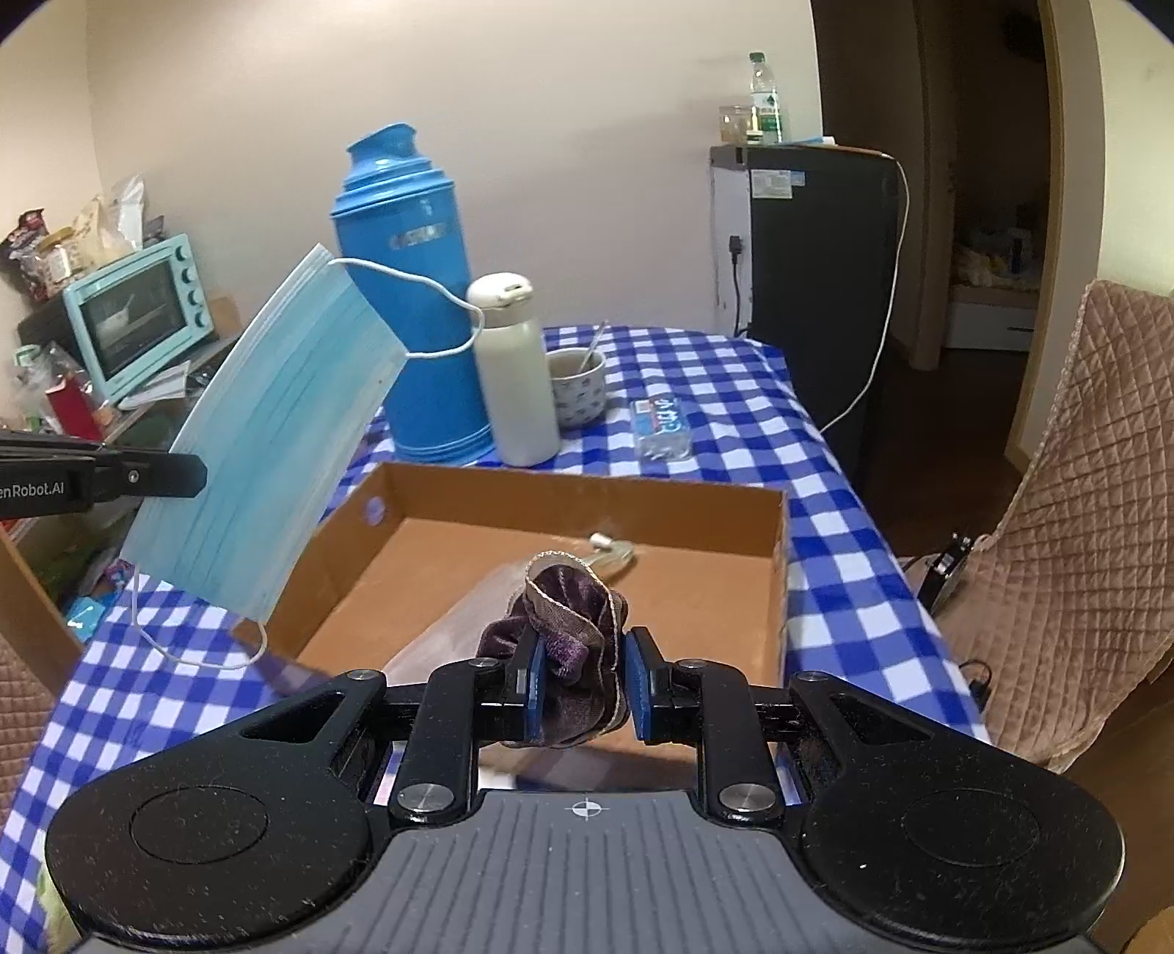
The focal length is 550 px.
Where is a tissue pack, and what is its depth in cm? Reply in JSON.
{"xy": [662, 425], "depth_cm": 52.9}
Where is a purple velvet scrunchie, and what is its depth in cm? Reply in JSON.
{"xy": [569, 624], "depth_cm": 12.8}
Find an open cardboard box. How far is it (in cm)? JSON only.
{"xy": [780, 559], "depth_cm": 33.4}
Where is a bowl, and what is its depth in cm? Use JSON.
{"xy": [578, 384], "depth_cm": 56.4}
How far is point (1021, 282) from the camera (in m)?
2.249
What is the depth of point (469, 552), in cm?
45.0
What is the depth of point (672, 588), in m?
0.394
